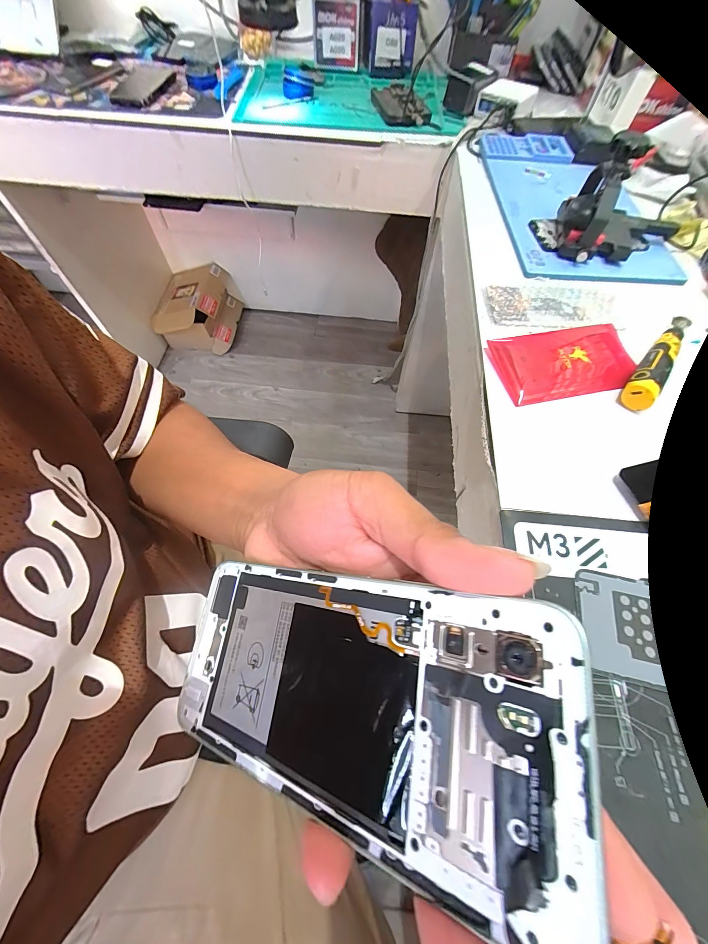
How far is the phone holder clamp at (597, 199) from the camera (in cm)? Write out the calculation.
Edge pixels: (645, 135), (543, 250)
Actual size across the line of sight: about 19.7 cm
Size in the image = sqrt((645 - 543)^2 + (250 - 135)^2) = 154 px
Focal length: about 340 px
Depth = focal length * actual size / size in the image = 340 * 19.7 / 154 = 43.5 cm
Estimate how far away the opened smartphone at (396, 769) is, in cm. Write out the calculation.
Edge pixels: (182, 728), (596, 728)
Actual size across the line of sight: about 15.2 cm
Size in the image = 596 - 182 = 414 px
Depth = focal length * actual size / size in the image = 340 * 15.2 / 414 = 12.5 cm
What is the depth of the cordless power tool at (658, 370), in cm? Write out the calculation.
Edge pixels: (686, 318), (629, 411)
Actual size across the line of sight: about 11.8 cm
Size in the image = sqrt((686 - 629)^2 + (411 - 318)^2) = 109 px
Depth = focal length * actual size / size in the image = 340 * 11.8 / 109 = 36.8 cm
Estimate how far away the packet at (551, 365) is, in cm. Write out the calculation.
Edge pixels: (497, 374), (627, 353)
Actual size across the line of sight: about 14.7 cm
Size in the image = sqrt((627 - 497)^2 + (374 - 353)^2) = 132 px
Depth = focal length * actual size / size in the image = 340 * 14.7 / 132 = 37.9 cm
